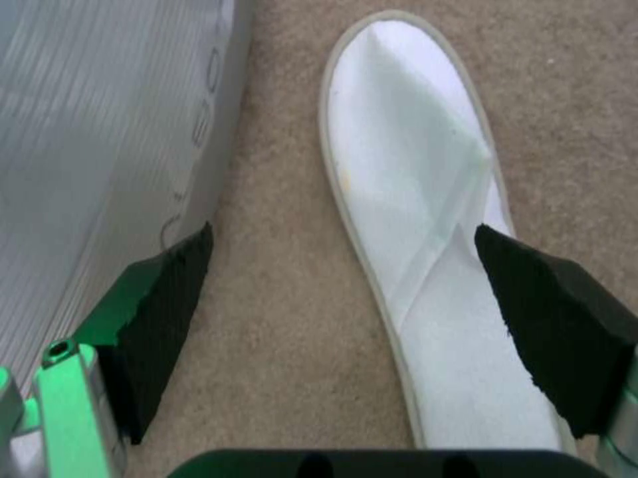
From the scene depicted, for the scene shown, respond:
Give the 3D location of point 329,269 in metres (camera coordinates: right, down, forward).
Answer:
(0.006, 0.016, 0.242)

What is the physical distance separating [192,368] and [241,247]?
0.081 m

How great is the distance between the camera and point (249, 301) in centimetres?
25.2

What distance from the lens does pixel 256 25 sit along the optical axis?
0.936 feet

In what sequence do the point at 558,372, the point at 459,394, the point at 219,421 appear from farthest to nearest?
the point at 219,421
the point at 459,394
the point at 558,372

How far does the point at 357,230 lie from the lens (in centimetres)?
23.8

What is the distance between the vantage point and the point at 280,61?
10.84 inches

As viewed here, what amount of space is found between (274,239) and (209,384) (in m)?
0.099

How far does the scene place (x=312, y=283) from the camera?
244 mm

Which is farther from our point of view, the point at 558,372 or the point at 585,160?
the point at 585,160

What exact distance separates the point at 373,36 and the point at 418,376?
0.603ft

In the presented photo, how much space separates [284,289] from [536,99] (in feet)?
0.689

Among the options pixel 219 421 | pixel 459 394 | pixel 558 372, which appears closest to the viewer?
pixel 558 372

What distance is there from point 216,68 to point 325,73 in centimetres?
9.0

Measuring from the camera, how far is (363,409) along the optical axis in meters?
0.224

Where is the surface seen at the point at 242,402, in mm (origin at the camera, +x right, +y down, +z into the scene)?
(-59, 92, 242)

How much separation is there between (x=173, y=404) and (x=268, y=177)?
15.5cm

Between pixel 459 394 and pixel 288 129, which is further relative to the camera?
pixel 288 129

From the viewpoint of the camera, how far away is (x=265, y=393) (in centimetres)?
24.0

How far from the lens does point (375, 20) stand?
254 mm

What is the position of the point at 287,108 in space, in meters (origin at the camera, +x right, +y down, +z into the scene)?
(-0.028, -0.083, 0.268)

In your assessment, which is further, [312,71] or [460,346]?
[312,71]

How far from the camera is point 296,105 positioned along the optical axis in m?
0.266
